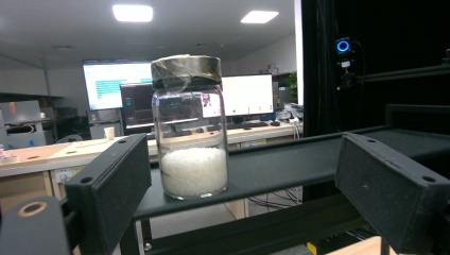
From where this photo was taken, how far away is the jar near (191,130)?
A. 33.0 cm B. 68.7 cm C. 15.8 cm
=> C. 15.8 cm
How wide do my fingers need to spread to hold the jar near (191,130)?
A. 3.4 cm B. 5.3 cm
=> B. 5.3 cm
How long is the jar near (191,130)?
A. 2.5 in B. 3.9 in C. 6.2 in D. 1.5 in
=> B. 3.9 in
